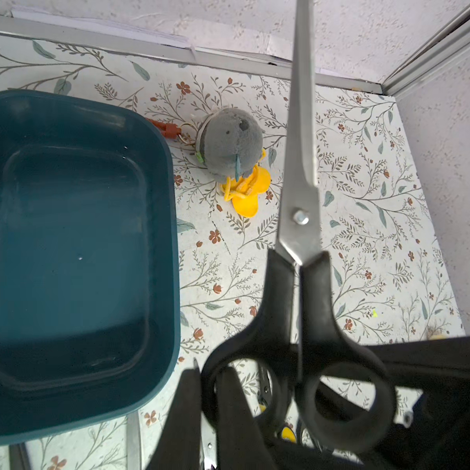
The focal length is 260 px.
If a flash went off at the camera, which object would its light reach first, the dark blue scissors at column 323, row 353 or the grey plush toy at column 229, row 139?
A. the dark blue scissors
B. the grey plush toy
Answer:
A.
Which direction of camera yaw, left or right, would bring the dark blue scissors at column 323, row 353 closer to the middle of the image?
A. right
B. left
Answer:
A.
After a horizontal flip of the image, would the dark blue scissors at column 323, row 353 sit on the right side of the grey plush toy at column 229, row 139?
A. no
B. yes
Answer:
A.
